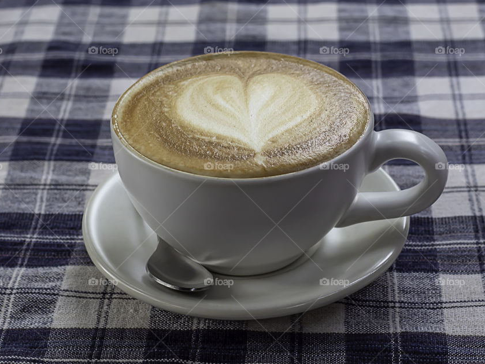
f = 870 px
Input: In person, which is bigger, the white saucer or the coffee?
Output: white saucer
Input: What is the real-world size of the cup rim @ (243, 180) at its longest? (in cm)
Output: 10.7
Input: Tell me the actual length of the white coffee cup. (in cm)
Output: 13.8
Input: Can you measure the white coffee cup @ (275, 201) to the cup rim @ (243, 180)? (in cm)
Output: 1.6
